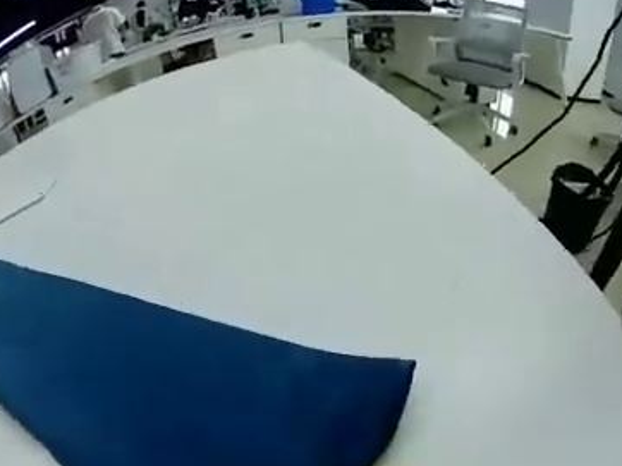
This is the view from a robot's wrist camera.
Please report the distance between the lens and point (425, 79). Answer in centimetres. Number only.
275
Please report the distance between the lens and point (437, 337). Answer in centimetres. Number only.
15
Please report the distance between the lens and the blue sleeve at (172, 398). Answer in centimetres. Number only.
14
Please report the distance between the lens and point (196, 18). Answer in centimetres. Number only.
427
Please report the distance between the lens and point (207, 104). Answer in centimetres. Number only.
52
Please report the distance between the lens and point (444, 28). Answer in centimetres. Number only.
230
